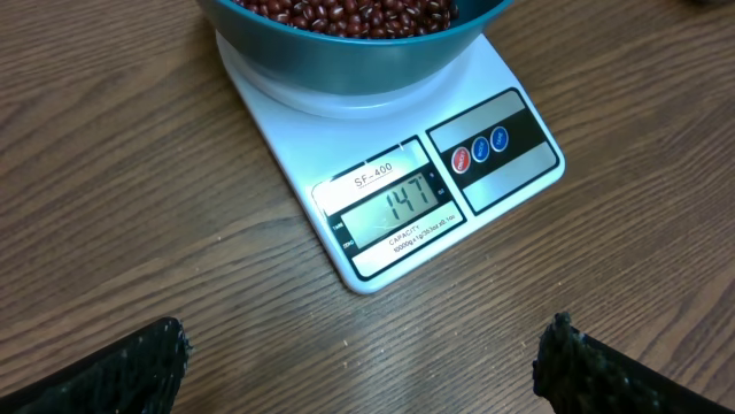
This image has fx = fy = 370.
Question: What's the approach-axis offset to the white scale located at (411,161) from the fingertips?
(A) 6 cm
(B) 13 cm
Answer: (B)

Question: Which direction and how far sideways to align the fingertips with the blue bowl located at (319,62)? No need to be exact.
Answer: 2 cm left

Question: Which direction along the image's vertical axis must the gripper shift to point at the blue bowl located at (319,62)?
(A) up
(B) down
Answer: (A)

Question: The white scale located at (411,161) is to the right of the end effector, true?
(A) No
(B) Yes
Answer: (B)

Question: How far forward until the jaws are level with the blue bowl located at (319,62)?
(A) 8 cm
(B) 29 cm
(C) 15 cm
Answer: (A)

